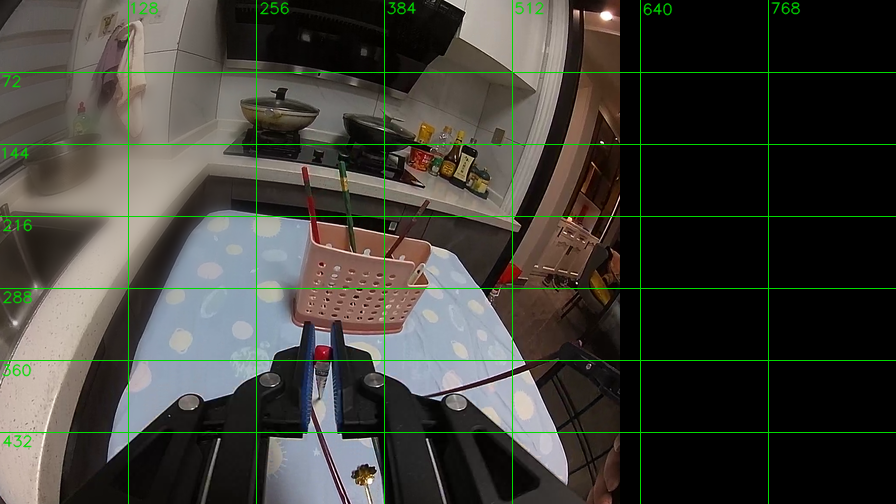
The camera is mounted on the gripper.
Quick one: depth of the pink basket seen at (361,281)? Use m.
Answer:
0.337 m.
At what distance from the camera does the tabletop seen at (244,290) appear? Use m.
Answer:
0.418 m.
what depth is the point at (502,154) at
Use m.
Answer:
1.041 m.
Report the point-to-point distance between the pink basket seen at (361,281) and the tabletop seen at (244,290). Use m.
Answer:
0.191 m.
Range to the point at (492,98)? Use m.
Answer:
1.071 m.
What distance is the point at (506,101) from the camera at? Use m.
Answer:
0.962 m.
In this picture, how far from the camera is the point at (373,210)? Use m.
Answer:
0.884 m.
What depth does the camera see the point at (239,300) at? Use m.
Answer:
0.395 m.
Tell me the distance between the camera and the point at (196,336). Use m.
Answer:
0.324 m.
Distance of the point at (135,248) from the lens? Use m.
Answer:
0.362 m.
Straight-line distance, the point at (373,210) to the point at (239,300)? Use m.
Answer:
0.626 m.
